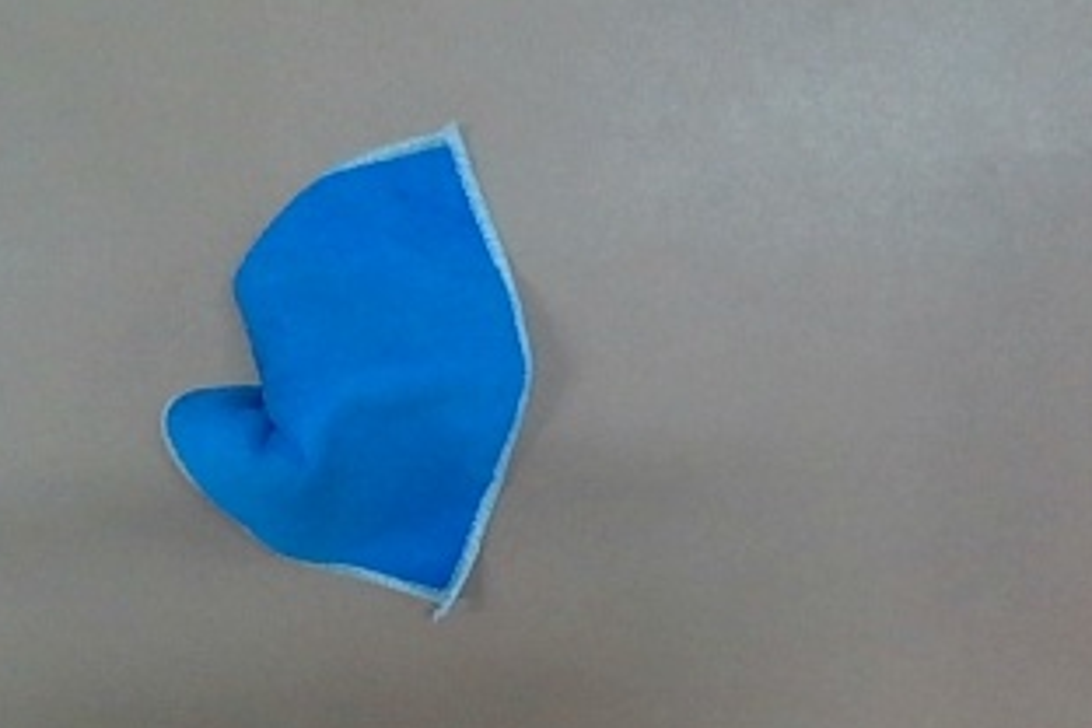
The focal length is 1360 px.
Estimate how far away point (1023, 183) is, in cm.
58.9
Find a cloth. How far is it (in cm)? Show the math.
Pixel: (369, 407)
Endpoints: (295, 557), (448, 128)
Apparent span = sqrt((448 - 295)^2 + (557 - 128)^2) = 455 px
Physical span ≈ 19.6 cm
Distance = focal length * physical span / apparent span = 1360 * 19.6 / 455 = 58.6 cm
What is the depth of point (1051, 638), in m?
0.63
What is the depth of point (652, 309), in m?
0.60
